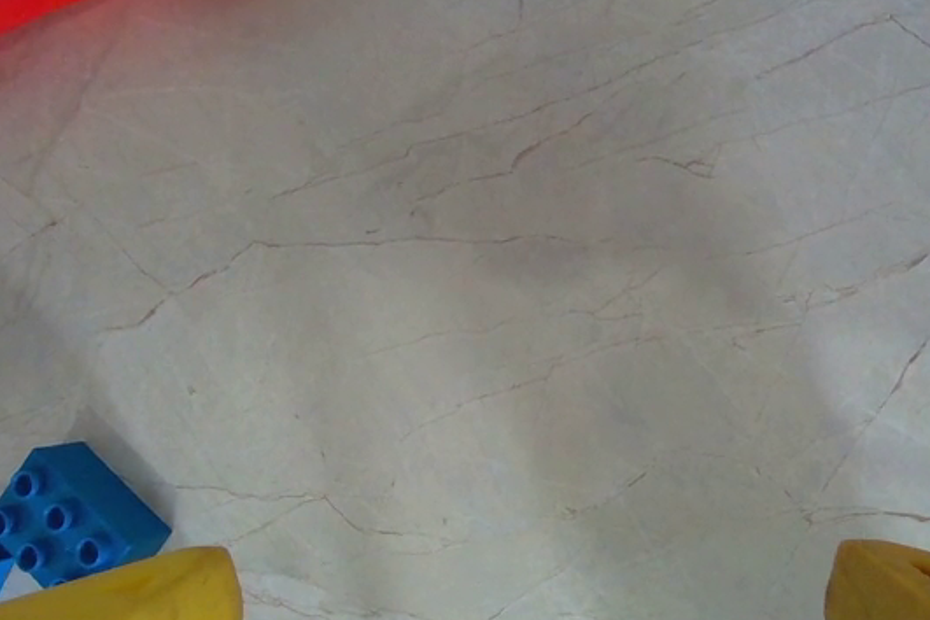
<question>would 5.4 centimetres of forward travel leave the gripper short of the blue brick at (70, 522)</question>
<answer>yes</answer>
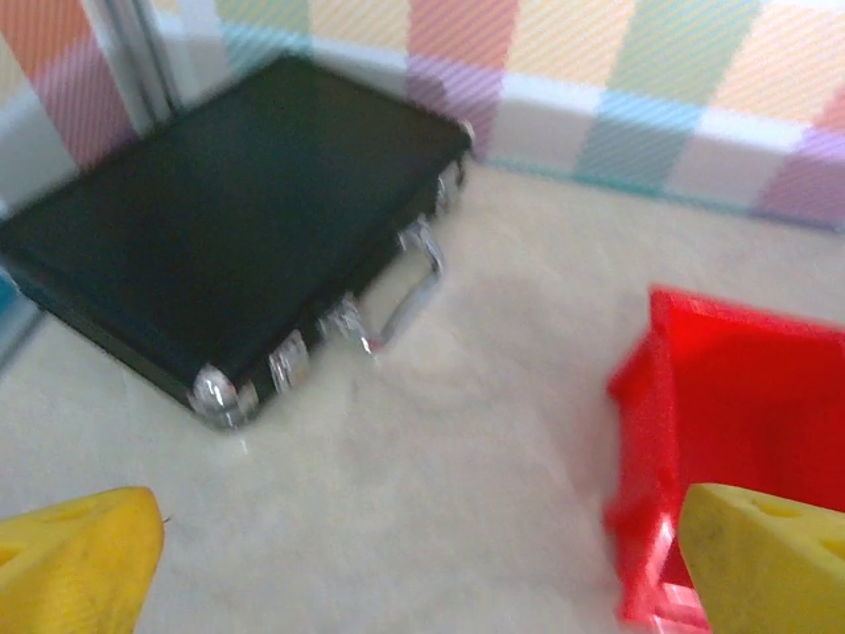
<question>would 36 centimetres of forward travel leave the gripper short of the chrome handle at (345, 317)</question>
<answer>no</answer>
